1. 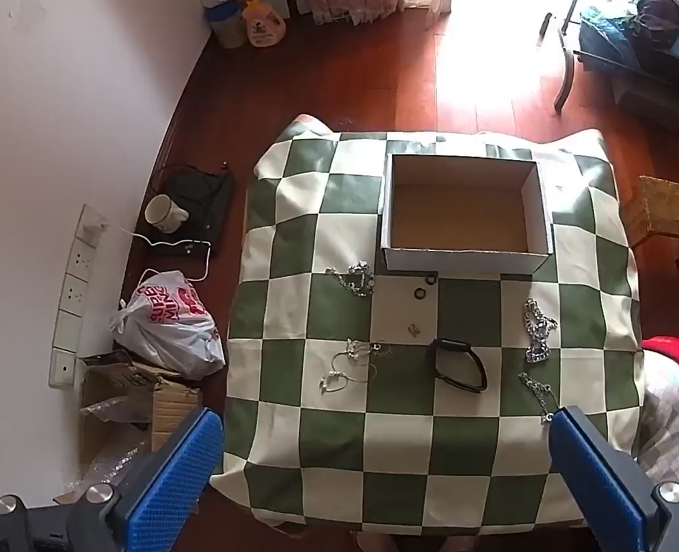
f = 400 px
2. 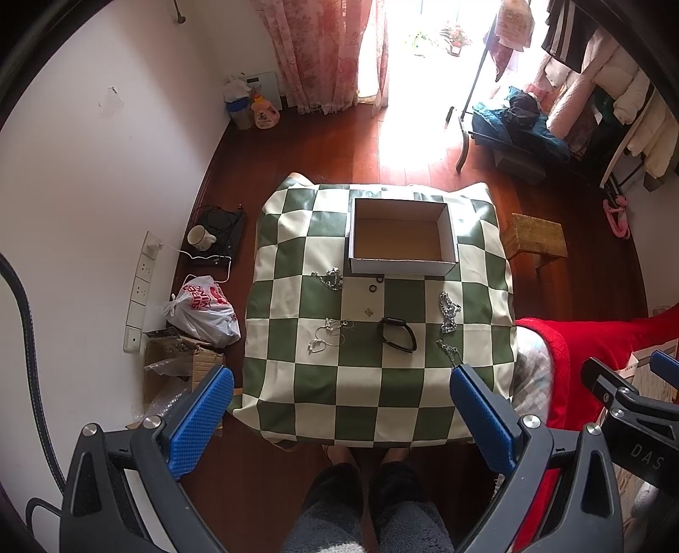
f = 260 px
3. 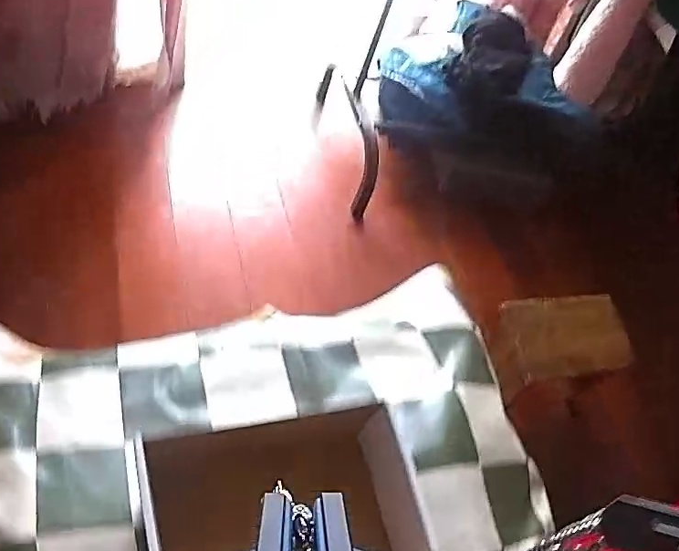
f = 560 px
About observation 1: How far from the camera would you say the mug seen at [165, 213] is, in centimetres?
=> Approx. 101.8 cm
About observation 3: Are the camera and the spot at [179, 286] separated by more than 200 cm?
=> No
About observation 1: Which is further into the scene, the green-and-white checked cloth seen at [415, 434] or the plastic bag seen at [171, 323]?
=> The plastic bag
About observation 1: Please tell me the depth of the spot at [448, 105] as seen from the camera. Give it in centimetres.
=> Approx. 110.5 cm
